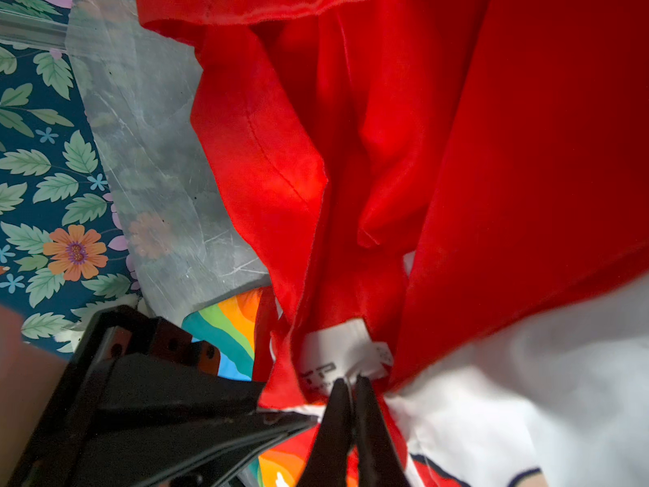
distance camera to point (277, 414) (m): 0.11
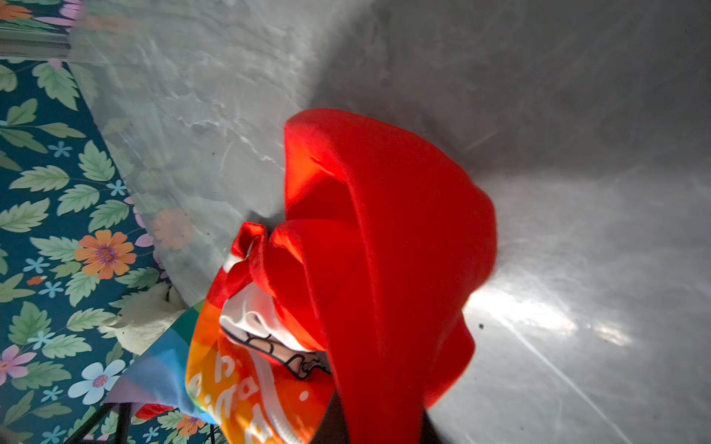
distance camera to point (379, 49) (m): 0.12
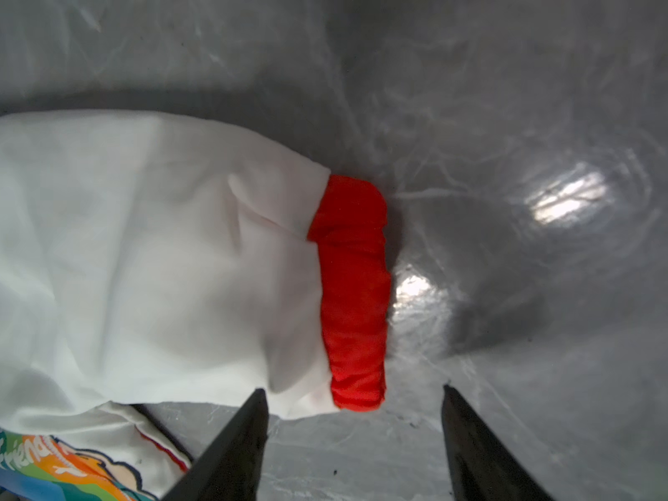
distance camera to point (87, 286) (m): 0.10
